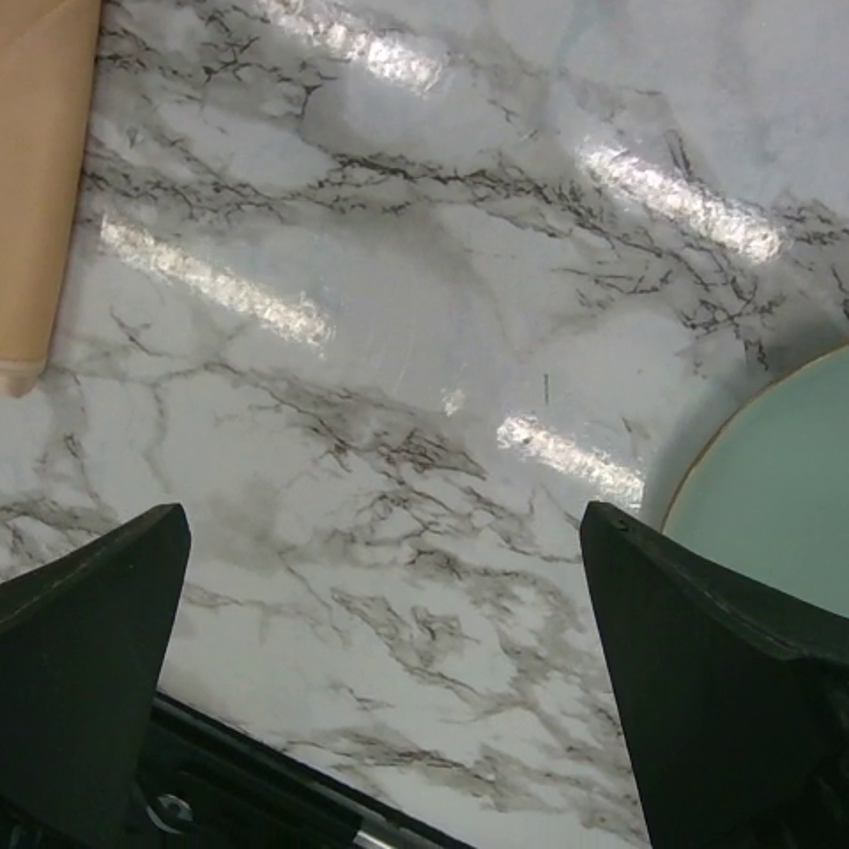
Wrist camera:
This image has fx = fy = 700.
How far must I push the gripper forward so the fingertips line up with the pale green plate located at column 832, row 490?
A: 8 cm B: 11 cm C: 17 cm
A
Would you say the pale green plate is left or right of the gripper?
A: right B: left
A
